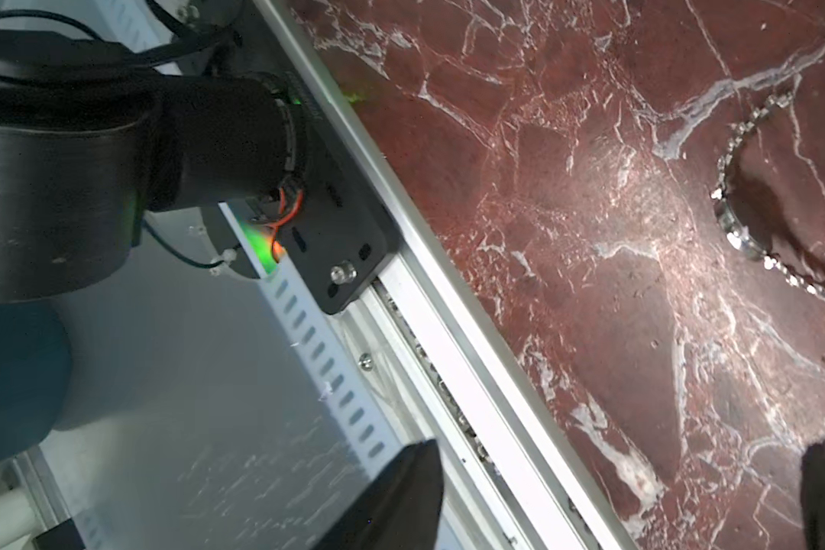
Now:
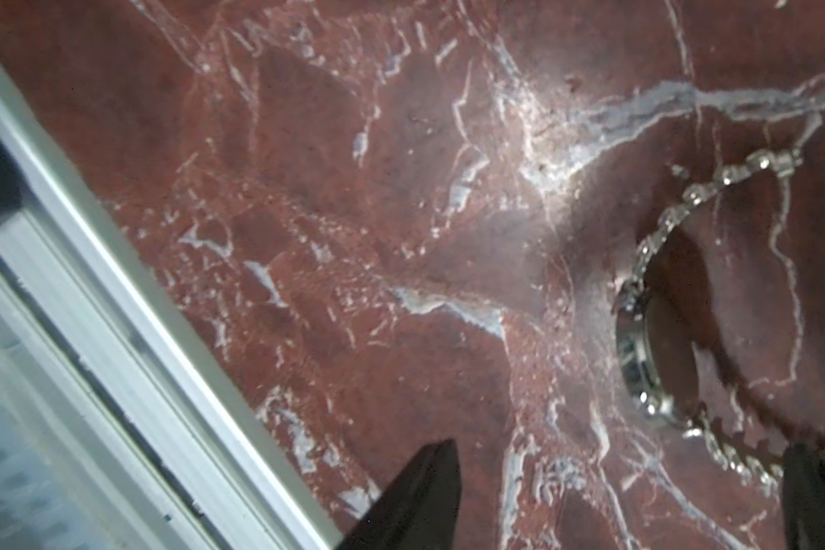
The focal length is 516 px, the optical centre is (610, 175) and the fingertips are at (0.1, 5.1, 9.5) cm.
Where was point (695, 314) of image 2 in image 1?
[766, 210]
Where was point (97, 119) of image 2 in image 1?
[439, 190]
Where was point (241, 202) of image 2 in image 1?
[509, 215]
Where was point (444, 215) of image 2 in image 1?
[617, 190]
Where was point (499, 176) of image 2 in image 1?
[642, 158]
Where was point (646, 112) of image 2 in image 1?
[711, 100]
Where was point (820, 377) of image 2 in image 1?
out of view
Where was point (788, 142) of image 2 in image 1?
[786, 91]
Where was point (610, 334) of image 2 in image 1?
[719, 236]
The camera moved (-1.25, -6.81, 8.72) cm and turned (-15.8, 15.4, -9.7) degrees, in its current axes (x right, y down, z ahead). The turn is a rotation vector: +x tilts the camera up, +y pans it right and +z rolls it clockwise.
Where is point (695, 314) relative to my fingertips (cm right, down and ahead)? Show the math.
Match in image 1: (766, 210)
Lens distortion: small
Corrected for the turn = (766, 210) rotated by (15.8, -15.4, 9.7) degrees = (628, 81)
Shift in y = 81 - 314 = -233 px
Pixels from centre = 81 - 175 = -94 px
Depth = (focal length × move down - pixels from centre × move ahead) / shift = (516 × (-6.81) - (-94) × 8.72) / (-233) = (-3513.96 - (-819.68)) / (-233) = -2694.28 / (-233) = 11.6 cm
Right of the camera ≈ 1.9 cm
Down from the camera ≈ 2.9 cm
Offset = (right, down, depth) - fingertips = (1.9, 2.9, 11.6) - (0.1, 5.1, 9.5) = (1.8, -2.2, 2.1) cm
Between the fingers? no
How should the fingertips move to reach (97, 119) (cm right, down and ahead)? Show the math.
Match in image 1: (439, 190)
Lens distortion: small
Corrected for the turn = (439, 190) rotated by (15.8, -15.4, 9.7) degrees = (267, -12)
Shift in x = 267 - 97 = 170 px
Pixels from centre = 267 - 610 = -343 px
Depth = (focal length × move right - pixels from centre × move ahead) / shift = (516 × (-1.25) - (-343) × 8.72) / 170 = (-645 - (-2990.96)) / 170 = 2345.96 / 170 = 13.8 cm
Right of the camera = (x - centre x) × depth / focal length = (97 - 610) × 13.8 / 516 = -13.7 cm
Down from the camera = (y - centre y) × depth / focal length = (119 - 175) × 13.8 / 516 = -1.5 cm
Offset = (right, down, depth) - fingertips = (-13.7, -1.5, 13.8) - (0.1, 5.1, 9.5) = (-13.8, -6.6, 4.3) cm
Between the fingers? no
